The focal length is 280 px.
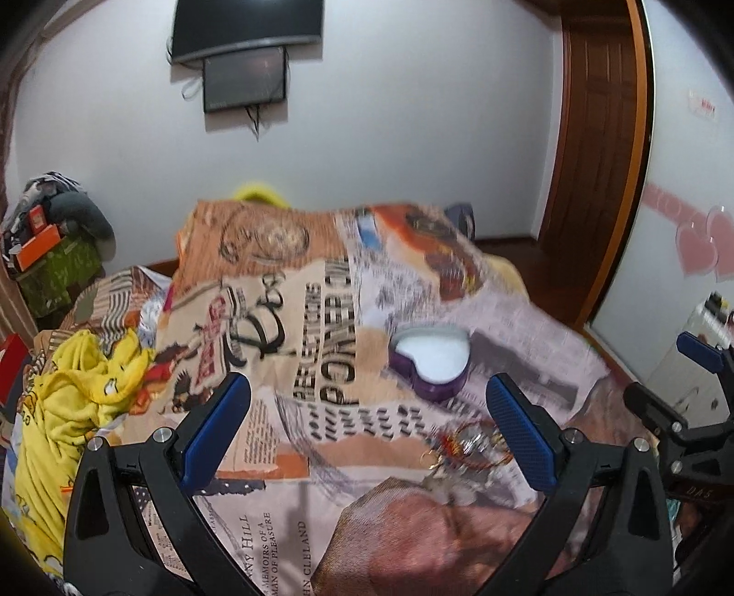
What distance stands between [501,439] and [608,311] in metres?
1.236

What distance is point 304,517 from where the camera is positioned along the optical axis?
0.155 metres

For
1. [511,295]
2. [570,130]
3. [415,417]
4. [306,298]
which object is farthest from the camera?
[570,130]

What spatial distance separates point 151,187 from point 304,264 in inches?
47.65

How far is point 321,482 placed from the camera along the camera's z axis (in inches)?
6.97

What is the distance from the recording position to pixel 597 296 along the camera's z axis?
989 mm

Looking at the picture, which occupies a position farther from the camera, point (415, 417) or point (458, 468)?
point (415, 417)

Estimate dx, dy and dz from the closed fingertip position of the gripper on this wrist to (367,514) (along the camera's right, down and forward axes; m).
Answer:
(0.000, 0.124, 0.029)

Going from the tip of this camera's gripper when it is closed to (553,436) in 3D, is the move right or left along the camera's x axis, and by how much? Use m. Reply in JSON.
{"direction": "right", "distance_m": 0.056}

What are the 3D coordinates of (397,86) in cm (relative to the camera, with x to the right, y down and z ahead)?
(15.4, -109.8, 118.1)

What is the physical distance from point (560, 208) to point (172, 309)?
2324 mm

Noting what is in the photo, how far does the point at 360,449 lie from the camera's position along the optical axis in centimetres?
22.0

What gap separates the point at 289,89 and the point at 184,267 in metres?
1.061

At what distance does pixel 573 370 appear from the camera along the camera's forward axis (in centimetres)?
30.2

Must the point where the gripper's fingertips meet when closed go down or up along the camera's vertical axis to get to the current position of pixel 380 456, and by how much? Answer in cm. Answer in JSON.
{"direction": "down", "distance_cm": 10.5}

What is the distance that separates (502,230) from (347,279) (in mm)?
1916

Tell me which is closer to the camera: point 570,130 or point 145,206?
point 145,206

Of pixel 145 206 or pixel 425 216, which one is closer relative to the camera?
pixel 425 216

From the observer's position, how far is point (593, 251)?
146.5cm

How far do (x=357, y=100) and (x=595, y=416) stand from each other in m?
1.512

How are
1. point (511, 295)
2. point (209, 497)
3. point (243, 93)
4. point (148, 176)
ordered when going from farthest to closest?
1. point (148, 176)
2. point (243, 93)
3. point (511, 295)
4. point (209, 497)

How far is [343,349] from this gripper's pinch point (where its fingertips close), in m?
0.204

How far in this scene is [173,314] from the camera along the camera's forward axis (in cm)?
48.3

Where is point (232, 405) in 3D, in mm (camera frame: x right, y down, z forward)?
(-51, 41, 91)

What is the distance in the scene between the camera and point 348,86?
1125 mm

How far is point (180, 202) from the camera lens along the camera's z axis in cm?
117.7

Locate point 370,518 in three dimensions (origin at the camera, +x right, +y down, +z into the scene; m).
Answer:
(0.002, 0.161, 0.157)
